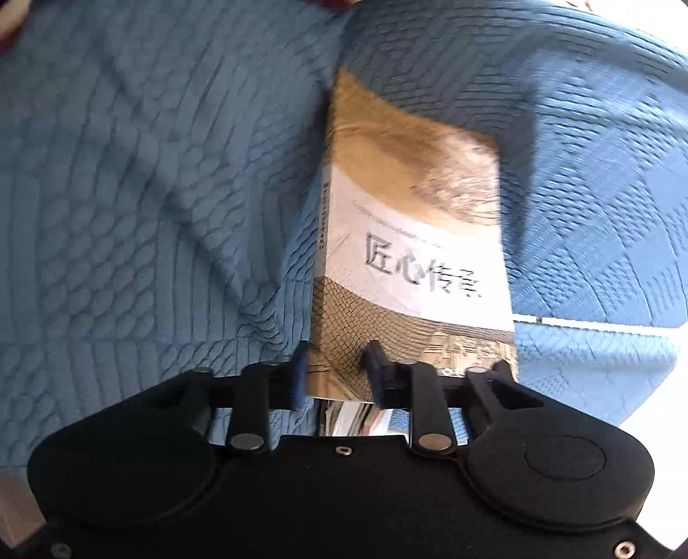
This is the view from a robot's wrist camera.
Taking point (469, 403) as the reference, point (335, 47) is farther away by 14.2 cm.
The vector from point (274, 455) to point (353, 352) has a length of 10.2 cm.
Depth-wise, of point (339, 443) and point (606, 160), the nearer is point (339, 443).
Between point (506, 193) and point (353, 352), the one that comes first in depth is point (353, 352).
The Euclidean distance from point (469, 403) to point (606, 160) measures 30.7 cm.
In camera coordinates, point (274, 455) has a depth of 5.6 cm.
